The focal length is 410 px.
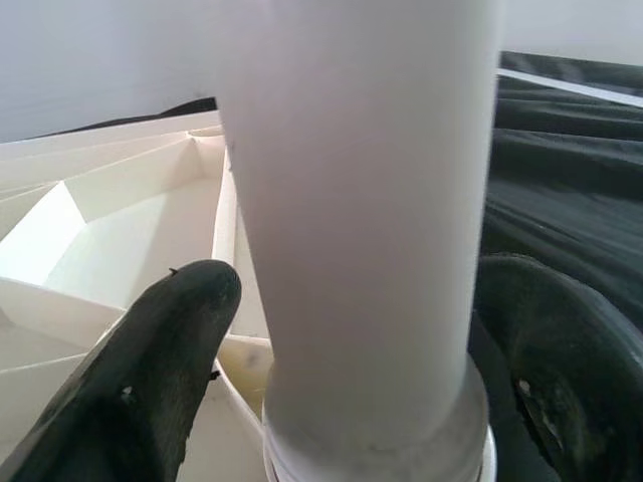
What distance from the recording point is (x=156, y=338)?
0.216 feet

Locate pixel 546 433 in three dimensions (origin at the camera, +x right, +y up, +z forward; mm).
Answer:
(39, -34, 69)

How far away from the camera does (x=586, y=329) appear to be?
0.062m

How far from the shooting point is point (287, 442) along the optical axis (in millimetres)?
77

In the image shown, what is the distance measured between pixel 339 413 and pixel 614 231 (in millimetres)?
291

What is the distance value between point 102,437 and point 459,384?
0.193 ft

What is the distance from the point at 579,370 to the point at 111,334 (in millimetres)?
76

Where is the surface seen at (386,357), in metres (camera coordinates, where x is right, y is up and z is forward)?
(0.010, -0.019, 0.063)

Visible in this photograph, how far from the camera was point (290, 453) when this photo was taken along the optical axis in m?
0.077

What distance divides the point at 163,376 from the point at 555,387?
0.212 ft

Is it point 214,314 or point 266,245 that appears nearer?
point 266,245

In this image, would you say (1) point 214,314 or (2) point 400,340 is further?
(1) point 214,314

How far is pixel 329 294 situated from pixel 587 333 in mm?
40

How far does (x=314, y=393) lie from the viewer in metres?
0.070

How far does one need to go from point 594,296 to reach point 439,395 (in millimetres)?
31

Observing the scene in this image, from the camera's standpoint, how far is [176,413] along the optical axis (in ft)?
0.228

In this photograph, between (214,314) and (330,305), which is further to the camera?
(214,314)

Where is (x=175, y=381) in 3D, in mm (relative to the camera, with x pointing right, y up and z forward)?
(-25, -25, 69)

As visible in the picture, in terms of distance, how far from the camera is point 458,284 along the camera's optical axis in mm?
62

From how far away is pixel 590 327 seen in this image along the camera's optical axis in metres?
0.062

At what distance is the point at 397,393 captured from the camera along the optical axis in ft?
0.215
